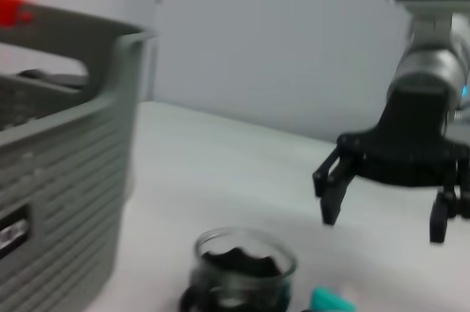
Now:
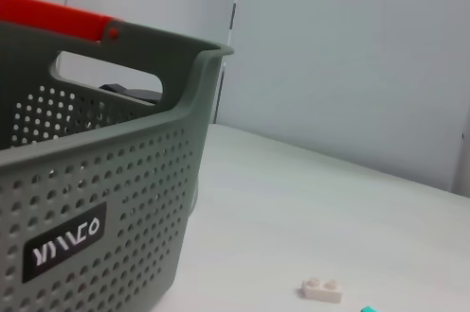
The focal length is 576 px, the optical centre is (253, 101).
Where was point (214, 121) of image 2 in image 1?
[149, 98]
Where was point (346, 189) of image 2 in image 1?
[284, 157]
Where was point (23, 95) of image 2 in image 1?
out of view
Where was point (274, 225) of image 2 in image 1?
[214, 200]
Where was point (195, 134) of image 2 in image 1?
[124, 121]
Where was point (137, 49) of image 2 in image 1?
[56, 33]
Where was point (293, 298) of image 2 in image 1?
hidden
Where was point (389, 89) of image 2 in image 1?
[321, 54]
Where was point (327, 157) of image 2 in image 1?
[264, 126]
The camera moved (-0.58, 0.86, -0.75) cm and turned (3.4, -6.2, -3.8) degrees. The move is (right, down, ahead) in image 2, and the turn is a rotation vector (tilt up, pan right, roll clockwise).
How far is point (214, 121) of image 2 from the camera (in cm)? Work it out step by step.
Same point in image 1: (149, 98)
Lens distortion: small
Corrected for the turn = (149, 98) rotated by (-3.4, 6.2, 3.8) degrees = (212, 127)
Shift in y = 127 - 121 = 6 px, too small to triangulate
Depth ≈ 101.2 cm
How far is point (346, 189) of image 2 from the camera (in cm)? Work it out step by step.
Same point in image 1: (284, 157)
Lens distortion: small
Corrected for the turn = (284, 157) rotated by (-3.4, 6.2, 3.8) degrees = (343, 197)
Shift in y = 197 - 189 = 8 px, too small to triangulate
Depth ≈ 77.8 cm
